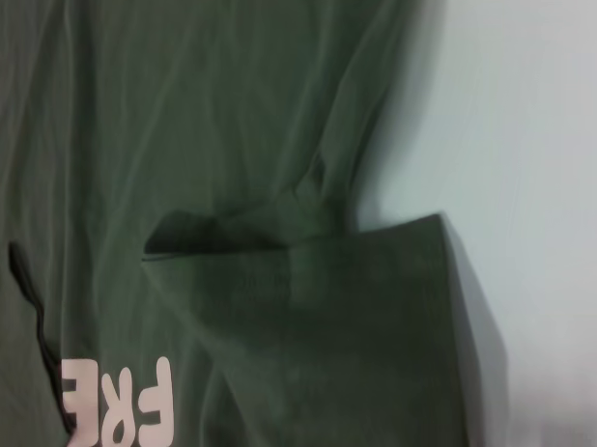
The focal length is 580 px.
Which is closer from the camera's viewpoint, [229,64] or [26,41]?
[229,64]

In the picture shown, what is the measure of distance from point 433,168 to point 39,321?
317 millimetres

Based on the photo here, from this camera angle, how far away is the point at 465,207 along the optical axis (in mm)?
210

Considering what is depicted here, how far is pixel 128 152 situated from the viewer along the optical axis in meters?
0.36

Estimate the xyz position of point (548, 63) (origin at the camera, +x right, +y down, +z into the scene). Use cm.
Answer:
(8.3, -5.3, 19.5)

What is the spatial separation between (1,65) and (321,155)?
0.40 meters

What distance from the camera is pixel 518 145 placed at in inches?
7.85

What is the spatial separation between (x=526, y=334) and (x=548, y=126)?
0.225ft

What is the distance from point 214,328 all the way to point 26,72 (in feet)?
1.11

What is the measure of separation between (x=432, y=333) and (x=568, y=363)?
0.146 feet

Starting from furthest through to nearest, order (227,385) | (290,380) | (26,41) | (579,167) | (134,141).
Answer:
1. (26,41)
2. (134,141)
3. (227,385)
4. (290,380)
5. (579,167)

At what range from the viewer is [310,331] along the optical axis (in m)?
0.23

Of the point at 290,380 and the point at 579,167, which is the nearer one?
the point at 579,167

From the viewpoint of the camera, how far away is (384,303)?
0.22 meters

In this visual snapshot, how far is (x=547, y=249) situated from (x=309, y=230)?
94 millimetres

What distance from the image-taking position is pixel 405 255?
218mm

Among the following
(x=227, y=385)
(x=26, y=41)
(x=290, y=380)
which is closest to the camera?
(x=290, y=380)

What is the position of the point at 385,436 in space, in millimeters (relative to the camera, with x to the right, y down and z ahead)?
(31, 75, 206)

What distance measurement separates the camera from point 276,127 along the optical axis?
275mm

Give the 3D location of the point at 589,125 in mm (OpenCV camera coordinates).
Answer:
(91, -31, 185)

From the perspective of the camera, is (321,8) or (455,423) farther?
(321,8)

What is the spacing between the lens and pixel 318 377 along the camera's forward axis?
22.1cm

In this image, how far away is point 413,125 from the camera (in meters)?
0.23
